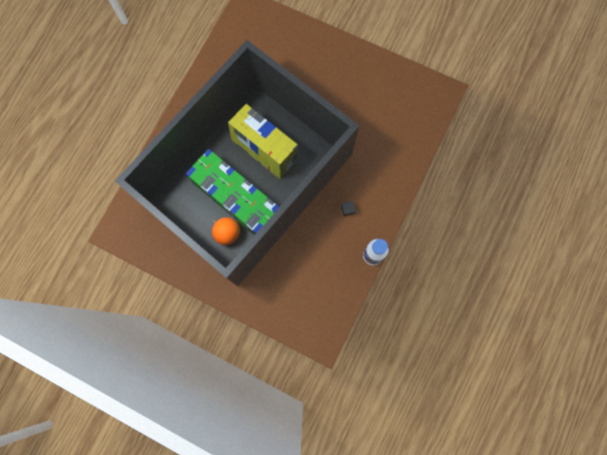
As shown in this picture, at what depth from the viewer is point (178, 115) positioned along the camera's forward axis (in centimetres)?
106.1

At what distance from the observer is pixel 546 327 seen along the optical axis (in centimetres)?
183.4

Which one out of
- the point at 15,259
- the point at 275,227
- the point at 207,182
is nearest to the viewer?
the point at 275,227

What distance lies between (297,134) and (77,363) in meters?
0.689

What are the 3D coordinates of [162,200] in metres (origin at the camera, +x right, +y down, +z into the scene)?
(-0.324, -0.063, 1.198)

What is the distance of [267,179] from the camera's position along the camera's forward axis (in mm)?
1206

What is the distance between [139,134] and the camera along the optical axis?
198.7cm

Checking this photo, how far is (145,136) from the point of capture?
1.985 metres

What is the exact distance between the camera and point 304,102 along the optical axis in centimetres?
112.0

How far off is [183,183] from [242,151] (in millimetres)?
156

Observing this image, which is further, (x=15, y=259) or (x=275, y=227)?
(x=15, y=259)

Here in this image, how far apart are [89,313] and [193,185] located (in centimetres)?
45.2

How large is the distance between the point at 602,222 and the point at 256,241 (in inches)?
57.55

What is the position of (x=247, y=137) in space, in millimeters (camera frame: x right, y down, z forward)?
(-122, -195, 1130)

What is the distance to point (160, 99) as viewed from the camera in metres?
2.016

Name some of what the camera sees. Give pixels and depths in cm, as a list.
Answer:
- box (231, 191): 113.0 cm
- bottle (375, 251): 105.3 cm

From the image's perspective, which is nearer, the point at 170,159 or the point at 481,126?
the point at 170,159

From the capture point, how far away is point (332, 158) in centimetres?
105.8
